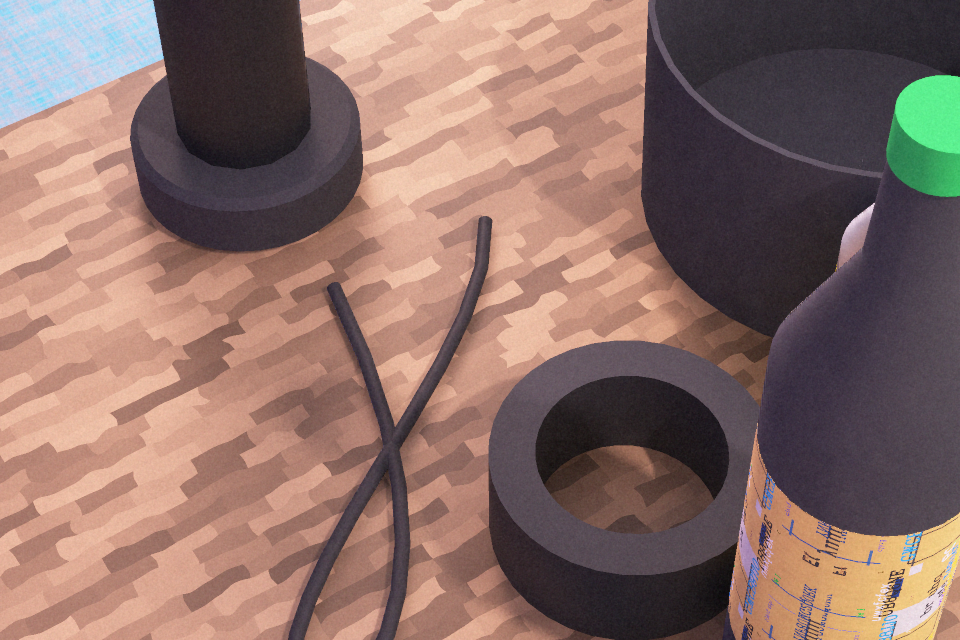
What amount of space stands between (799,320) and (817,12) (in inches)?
15.17

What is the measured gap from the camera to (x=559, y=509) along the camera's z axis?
2.513ft

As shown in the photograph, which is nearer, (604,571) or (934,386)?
(934,386)

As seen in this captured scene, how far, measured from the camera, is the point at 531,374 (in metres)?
0.808

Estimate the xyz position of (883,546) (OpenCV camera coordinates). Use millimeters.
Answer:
(129, 73, 640)

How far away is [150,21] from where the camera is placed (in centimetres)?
227.5

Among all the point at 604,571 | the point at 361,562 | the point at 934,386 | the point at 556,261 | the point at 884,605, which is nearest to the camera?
the point at 934,386

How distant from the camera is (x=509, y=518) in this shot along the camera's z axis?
0.767 metres

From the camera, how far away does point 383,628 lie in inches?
30.78

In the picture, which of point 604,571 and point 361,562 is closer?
point 604,571

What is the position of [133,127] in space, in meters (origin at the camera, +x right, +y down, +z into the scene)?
(-0.160, -0.089, 0.921)

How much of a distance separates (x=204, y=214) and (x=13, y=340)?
0.101 m

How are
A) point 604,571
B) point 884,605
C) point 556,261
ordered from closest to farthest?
point 884,605 < point 604,571 < point 556,261

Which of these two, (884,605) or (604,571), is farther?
(604,571)

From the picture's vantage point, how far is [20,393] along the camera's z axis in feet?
2.837

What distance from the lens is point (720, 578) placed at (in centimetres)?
76.8

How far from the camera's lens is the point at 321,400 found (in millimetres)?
861

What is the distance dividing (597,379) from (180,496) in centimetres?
18.0

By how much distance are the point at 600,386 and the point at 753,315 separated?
10.1cm

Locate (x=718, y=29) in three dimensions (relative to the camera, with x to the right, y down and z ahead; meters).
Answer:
(0.114, -0.139, 0.955)

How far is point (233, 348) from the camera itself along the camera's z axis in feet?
2.884

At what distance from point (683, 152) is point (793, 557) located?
233 millimetres

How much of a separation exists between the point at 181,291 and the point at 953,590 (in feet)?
1.183
